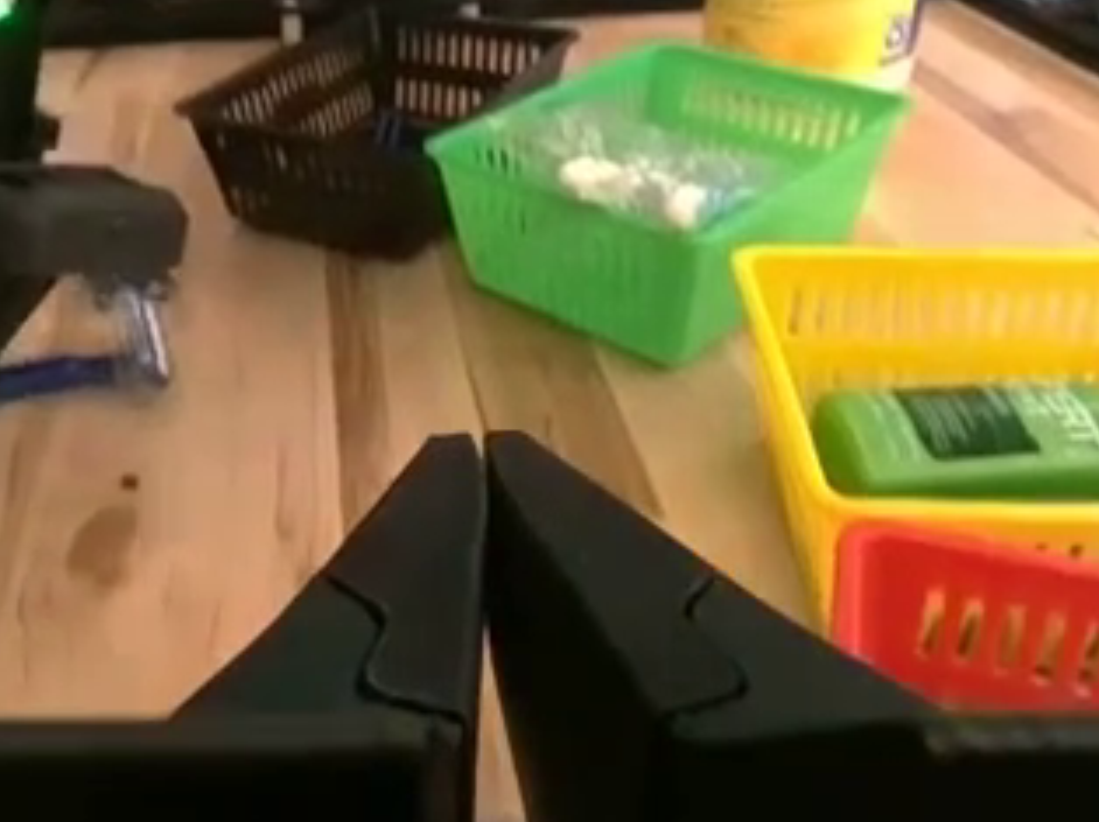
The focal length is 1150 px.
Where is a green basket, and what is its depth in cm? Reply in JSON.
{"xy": [624, 278], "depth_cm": 35.5}
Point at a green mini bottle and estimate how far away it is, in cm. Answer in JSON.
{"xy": [1083, 445], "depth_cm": 28.9}
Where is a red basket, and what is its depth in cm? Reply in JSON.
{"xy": [1006, 627], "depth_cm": 21.7}
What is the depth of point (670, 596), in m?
0.071
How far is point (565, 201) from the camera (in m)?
0.356
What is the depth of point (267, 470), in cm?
33.3
